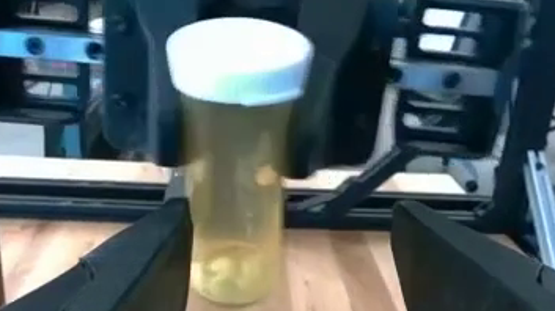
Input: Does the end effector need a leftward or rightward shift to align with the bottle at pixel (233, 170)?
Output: The bottle at pixel (233, 170)? left.
